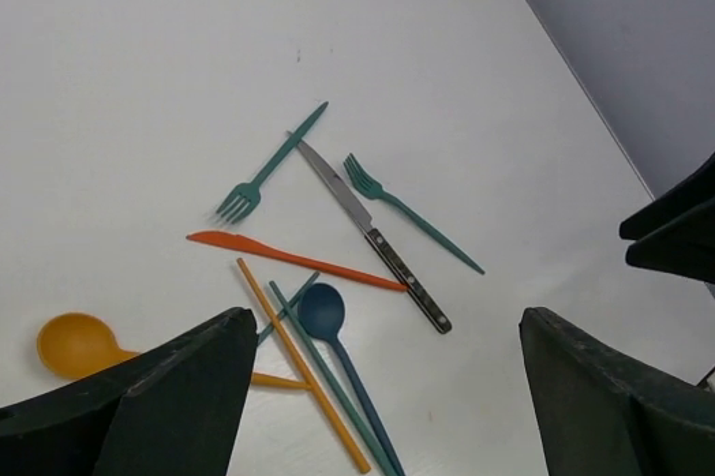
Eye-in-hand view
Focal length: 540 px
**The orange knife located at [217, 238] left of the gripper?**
Yep.

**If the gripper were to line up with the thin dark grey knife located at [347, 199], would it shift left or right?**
left

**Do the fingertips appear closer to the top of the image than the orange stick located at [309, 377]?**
Yep.

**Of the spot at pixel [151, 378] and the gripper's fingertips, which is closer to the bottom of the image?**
The spot at pixel [151, 378].

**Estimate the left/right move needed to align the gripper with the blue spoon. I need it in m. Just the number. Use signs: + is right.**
-0.063

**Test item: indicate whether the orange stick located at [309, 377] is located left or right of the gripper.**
left

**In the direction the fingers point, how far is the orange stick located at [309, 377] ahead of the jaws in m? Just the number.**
0.101

